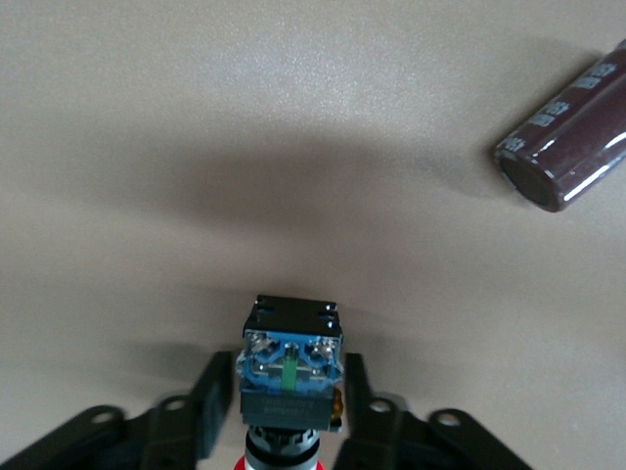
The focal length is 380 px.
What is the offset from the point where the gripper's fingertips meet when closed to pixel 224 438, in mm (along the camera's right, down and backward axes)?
(-31, 32, -8)

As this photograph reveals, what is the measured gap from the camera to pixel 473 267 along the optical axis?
0.492 ft

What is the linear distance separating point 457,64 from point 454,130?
22 millimetres

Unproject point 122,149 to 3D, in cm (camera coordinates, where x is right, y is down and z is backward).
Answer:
(-7.0, -3.2, -13.7)

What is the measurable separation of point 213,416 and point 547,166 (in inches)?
5.40

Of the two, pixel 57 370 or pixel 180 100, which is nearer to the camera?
pixel 180 100

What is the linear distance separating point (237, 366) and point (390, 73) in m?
0.116

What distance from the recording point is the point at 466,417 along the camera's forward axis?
4.26 inches

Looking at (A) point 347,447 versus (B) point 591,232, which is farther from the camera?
(B) point 591,232

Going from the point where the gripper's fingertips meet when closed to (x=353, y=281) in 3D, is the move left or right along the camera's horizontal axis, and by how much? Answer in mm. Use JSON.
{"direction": "right", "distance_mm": 26}

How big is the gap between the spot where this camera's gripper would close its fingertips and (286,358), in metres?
0.038

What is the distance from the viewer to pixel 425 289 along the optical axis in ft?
0.500

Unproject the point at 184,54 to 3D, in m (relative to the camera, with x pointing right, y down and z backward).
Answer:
(-0.045, -0.063, -0.129)

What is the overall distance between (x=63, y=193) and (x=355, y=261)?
0.114 metres

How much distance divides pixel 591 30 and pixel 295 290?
139 millimetres

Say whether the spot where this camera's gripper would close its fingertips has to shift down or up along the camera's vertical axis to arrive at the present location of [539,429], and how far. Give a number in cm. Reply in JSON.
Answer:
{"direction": "down", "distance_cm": 2.8}

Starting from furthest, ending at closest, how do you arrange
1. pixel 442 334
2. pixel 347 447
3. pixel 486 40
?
pixel 442 334 → pixel 486 40 → pixel 347 447

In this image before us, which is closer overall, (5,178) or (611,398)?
(5,178)

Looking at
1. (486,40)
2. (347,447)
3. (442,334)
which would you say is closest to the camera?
(347,447)

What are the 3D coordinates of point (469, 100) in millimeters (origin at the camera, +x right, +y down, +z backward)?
(55, -48, -133)

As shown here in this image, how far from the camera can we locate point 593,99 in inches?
4.48

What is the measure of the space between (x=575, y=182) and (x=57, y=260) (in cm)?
18.7

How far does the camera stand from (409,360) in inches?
6.34

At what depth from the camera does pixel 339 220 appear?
14.5 centimetres

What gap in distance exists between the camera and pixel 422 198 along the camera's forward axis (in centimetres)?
14.3

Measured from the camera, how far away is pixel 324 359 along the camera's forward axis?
0.131 metres

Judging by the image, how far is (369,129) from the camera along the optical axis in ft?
0.446
